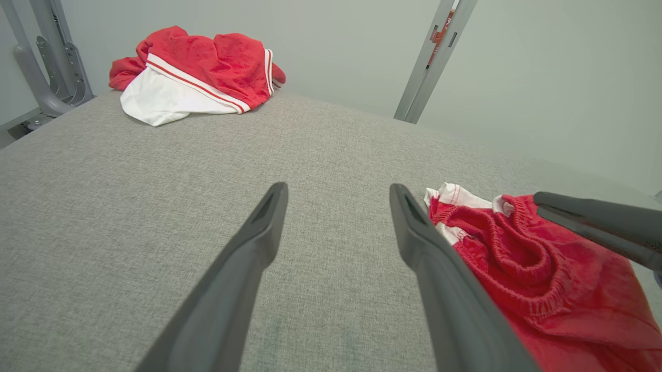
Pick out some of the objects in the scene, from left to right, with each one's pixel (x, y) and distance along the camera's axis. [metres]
red and white jersey: [174, 74]; 0.333 m
red and white jersey: [574, 303]; 0.165 m

